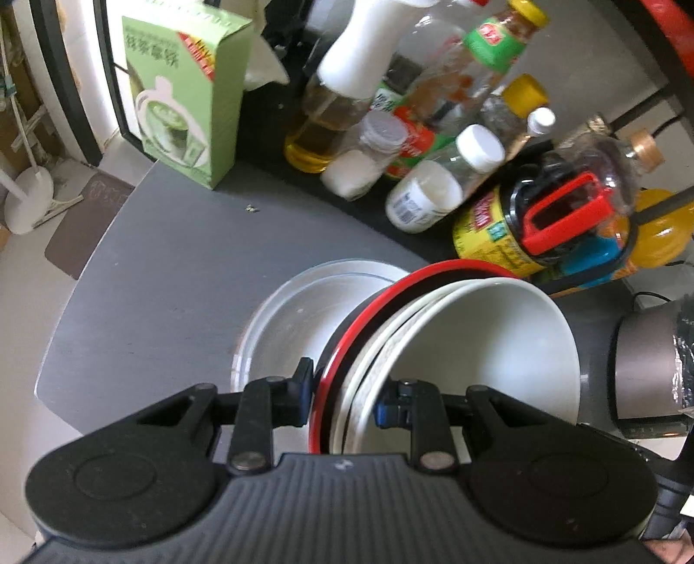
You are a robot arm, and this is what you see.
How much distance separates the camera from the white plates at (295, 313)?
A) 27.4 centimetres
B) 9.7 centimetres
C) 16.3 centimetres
A)
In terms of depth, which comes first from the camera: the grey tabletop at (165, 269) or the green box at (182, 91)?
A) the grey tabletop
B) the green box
B)
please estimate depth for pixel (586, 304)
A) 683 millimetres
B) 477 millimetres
B)
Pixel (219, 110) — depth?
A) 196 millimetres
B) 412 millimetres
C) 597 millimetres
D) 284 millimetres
A)
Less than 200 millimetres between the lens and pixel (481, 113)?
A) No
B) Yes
A)
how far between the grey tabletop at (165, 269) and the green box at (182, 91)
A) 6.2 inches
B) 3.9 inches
A)
